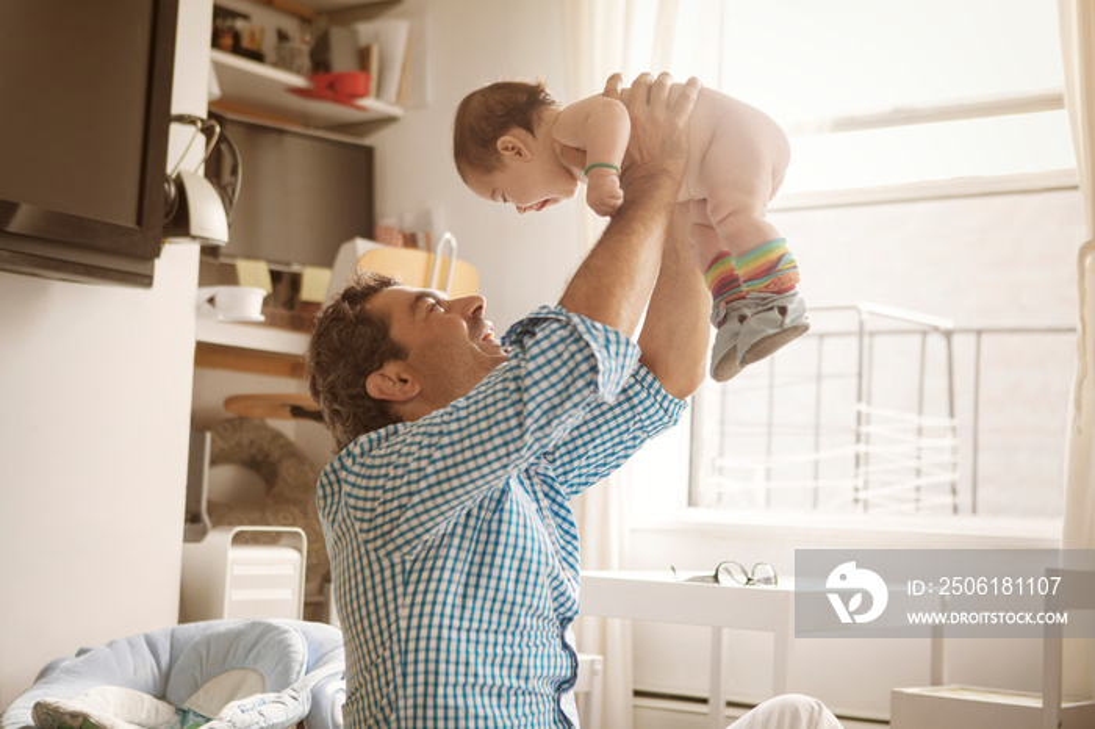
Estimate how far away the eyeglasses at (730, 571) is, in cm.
228.9
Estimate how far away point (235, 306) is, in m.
2.914
